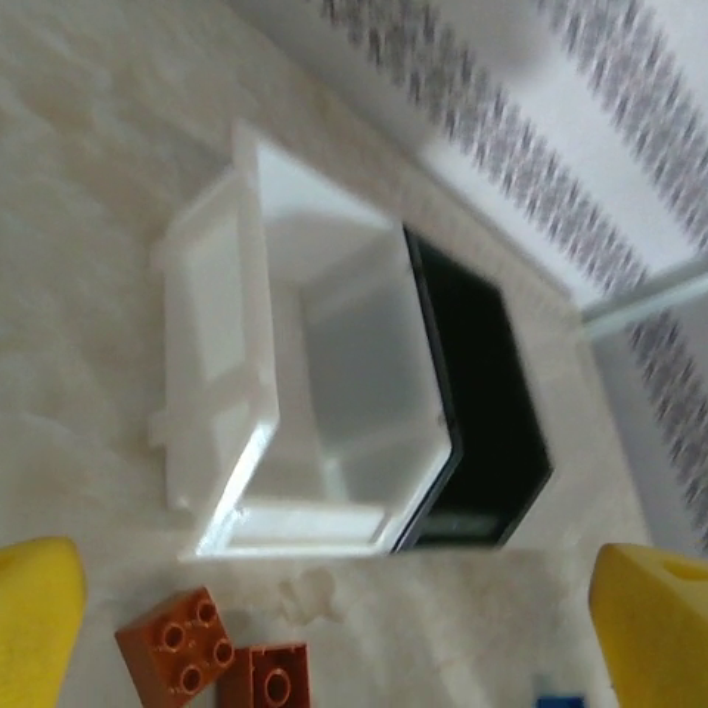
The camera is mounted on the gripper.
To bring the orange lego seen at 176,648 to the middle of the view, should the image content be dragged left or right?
Right
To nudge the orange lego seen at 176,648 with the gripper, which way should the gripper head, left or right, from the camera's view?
Left
